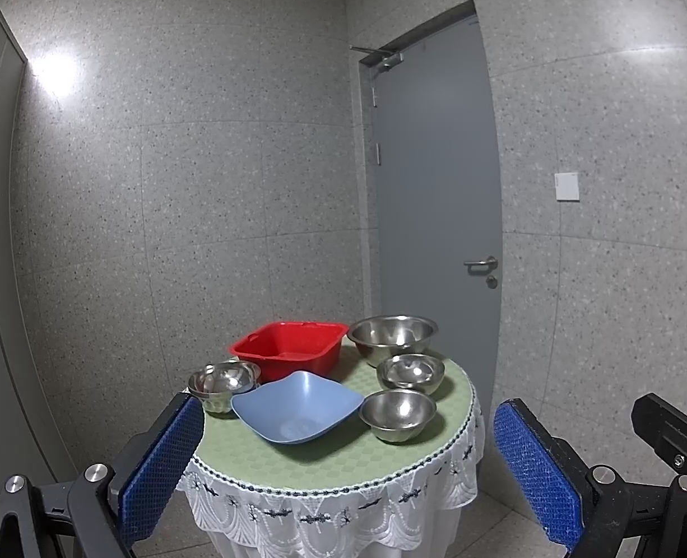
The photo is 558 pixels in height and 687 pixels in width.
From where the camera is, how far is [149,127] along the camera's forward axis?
128.5 cm

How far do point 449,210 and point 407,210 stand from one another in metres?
0.28

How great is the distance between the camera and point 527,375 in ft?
3.66

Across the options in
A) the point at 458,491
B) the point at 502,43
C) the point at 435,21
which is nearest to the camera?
the point at 458,491

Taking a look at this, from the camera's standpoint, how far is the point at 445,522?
1.692 feet

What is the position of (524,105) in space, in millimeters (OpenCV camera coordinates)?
(616, -606, 955)

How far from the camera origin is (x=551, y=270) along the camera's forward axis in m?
1.00

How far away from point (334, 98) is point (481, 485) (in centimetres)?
212.9

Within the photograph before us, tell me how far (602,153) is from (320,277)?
1.46 metres

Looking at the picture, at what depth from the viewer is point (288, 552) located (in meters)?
0.41

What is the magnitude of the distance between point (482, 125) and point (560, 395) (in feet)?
3.44

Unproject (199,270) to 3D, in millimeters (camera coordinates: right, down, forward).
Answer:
(-682, -46, 1532)

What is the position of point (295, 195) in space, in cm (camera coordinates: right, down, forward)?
(-24.7, -42.4, 171.1)

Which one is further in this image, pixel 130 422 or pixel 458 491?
pixel 130 422

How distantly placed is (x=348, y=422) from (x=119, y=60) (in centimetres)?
175.2

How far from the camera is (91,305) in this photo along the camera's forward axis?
1280 millimetres

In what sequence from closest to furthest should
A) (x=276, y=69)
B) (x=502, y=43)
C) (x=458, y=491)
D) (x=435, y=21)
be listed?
(x=458, y=491) → (x=502, y=43) → (x=435, y=21) → (x=276, y=69)

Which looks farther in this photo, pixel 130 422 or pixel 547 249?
pixel 130 422

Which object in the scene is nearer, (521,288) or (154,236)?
(521,288)

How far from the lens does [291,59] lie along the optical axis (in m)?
1.55

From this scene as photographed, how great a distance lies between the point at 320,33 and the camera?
1.59 metres

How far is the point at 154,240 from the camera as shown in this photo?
140.2cm

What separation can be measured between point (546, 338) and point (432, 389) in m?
0.67
